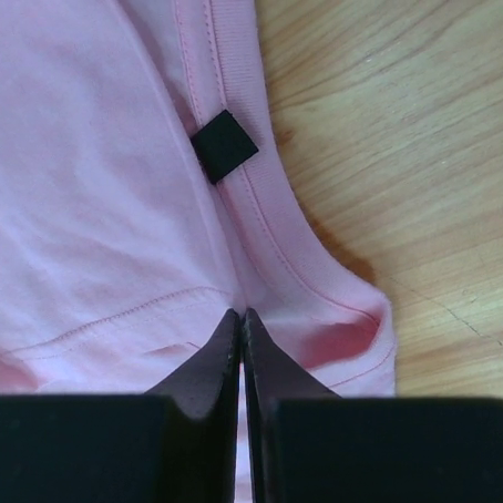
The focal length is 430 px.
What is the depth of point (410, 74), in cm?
12.4
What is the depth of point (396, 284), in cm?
16.2
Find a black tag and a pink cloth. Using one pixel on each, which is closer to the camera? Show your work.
Black tag: pixel (224, 146), depth ≈ 13.3 cm
Pink cloth: pixel (74, 255), depth ≈ 16.2 cm
Depths: 13.3 < 16.2
Closer: black tag
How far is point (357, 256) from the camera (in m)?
0.158
